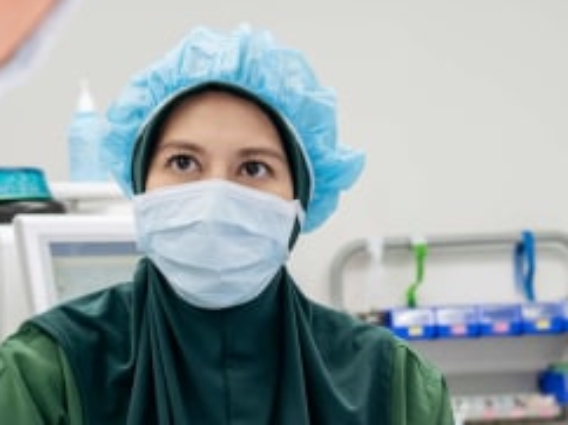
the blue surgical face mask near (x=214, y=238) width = 14.5 centimeters
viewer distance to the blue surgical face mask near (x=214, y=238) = 154.0 centimeters
